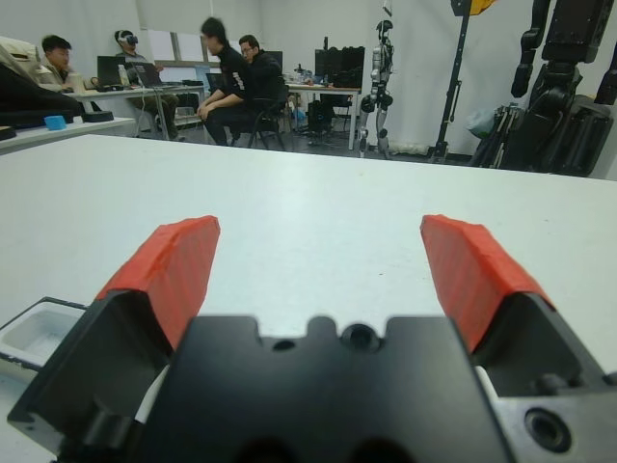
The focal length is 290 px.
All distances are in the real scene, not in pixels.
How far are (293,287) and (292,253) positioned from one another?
0.188 feet

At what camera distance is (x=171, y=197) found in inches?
16.39

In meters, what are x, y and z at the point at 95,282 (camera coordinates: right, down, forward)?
(-0.189, 0.028, 0.243)

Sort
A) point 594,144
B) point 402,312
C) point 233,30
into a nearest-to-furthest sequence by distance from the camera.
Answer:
point 402,312, point 594,144, point 233,30

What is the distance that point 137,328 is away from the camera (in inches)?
2.95

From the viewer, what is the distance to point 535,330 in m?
0.067

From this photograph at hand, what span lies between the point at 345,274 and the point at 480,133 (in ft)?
8.378

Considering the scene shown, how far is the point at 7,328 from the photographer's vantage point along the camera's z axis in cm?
17.1

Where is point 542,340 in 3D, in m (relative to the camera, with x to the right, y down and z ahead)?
(0.051, 0.021, 0.065)

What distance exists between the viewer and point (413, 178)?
1.699 ft

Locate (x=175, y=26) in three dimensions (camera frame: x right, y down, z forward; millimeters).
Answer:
(-1600, -2513, 3194)

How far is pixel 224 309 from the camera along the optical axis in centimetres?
21.9

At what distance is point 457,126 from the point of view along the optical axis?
2.458 metres

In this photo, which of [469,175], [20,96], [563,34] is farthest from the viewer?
[563,34]

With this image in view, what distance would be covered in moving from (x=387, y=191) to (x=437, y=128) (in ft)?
7.943

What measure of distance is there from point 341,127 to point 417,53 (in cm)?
108.2

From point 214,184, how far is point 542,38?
1676mm

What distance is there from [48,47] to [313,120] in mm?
2339

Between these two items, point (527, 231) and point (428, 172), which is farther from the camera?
point (428, 172)

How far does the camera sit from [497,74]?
2.210 meters

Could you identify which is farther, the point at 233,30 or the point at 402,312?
the point at 233,30

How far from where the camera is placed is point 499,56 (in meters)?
2.153
